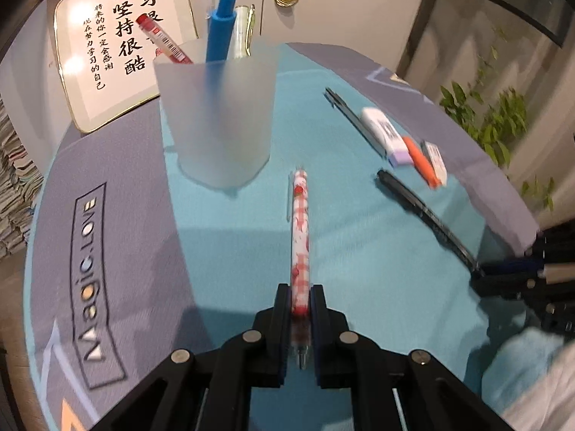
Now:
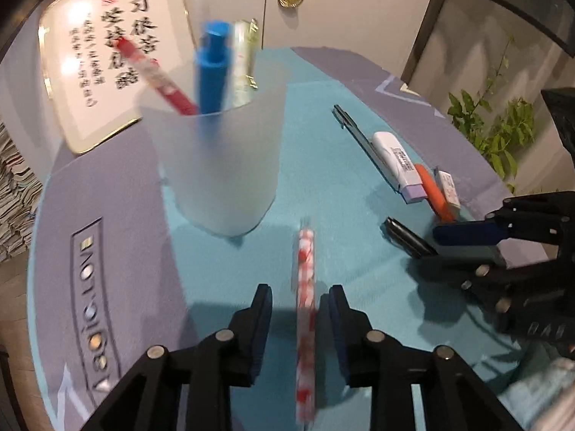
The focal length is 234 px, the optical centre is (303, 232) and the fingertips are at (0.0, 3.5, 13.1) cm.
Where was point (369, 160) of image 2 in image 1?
[358, 132]
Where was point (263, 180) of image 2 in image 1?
[258, 134]
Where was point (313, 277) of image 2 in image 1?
[308, 211]
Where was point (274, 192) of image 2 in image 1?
[268, 154]
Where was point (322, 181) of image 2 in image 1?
[313, 148]
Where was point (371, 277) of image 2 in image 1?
[360, 226]
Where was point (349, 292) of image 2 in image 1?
[338, 239]
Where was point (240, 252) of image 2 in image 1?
[235, 203]
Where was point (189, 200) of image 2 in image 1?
[190, 158]
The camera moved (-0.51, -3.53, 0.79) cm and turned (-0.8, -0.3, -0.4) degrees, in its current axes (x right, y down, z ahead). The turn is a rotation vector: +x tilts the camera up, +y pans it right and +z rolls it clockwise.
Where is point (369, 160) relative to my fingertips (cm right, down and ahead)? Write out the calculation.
In image 1: (358, 132)
Lens distortion: too large to triangulate
Depth ≈ 20.6 cm
Right of the camera ≈ 6.3 cm
Down from the camera ≈ -6.8 cm
From the fingertips = (right, down, depth) - fingertips = (6.3, -6.8, 20.6) - (0.0, 3.5, 13.1) = (6.3, -10.3, 7.5) cm
Between the fingers? no
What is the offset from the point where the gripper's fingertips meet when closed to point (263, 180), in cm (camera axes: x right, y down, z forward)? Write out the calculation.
In image 1: (258, 134)
Lens distortion: too large to triangulate
Depth ≈ 12.7 cm
Right of the camera = (x - centre x) × depth / focal length = (263 - 303) × 12.7 / 234 = -2.2 cm
Down from the camera = (y - centre y) × depth / focal length = (180 - 232) × 12.7 / 234 = -2.8 cm
From the fingertips = (right, down, depth) - fingertips = (-2.2, -2.8, 12.7) - (0.0, 3.5, 13.1) = (-2.2, -6.3, -0.4) cm
Between the fingers? no
